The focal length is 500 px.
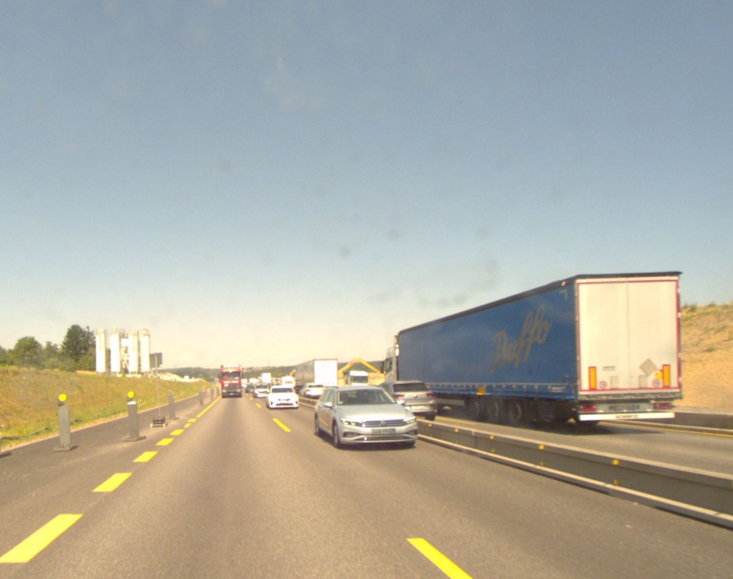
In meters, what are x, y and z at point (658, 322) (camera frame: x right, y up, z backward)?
(6.40, -0.94, -13.88)

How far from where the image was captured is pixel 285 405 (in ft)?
100

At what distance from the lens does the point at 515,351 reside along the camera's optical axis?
16.7 meters

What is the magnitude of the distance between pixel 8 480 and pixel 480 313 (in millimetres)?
15420

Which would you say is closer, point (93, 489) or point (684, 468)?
point (93, 489)

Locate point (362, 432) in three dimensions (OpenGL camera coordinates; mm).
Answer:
(-178, -3507, -12447)

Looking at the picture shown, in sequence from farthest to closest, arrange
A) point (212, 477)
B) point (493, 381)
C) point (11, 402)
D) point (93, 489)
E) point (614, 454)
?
point (11, 402) > point (493, 381) > point (614, 454) > point (212, 477) > point (93, 489)

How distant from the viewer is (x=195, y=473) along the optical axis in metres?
8.66

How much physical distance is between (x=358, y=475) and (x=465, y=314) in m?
12.2

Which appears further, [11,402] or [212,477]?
[11,402]

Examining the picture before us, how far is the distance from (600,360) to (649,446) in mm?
2172

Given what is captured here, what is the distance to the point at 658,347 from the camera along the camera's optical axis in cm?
1372

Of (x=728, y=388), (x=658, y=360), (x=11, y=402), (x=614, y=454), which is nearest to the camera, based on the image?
(x=614, y=454)

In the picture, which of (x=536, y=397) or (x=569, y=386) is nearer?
(x=569, y=386)

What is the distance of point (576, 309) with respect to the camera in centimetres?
1423

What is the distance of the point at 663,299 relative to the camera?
14.0 meters

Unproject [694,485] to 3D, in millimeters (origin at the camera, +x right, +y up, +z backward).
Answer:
(4618, -2955, -8441)

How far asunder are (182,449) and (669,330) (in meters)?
12.0

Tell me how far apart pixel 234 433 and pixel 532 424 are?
9.01 m

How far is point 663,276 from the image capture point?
14.1m

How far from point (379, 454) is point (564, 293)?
6.61m

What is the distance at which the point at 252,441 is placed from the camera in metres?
13.6

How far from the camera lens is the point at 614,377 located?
43.9 feet
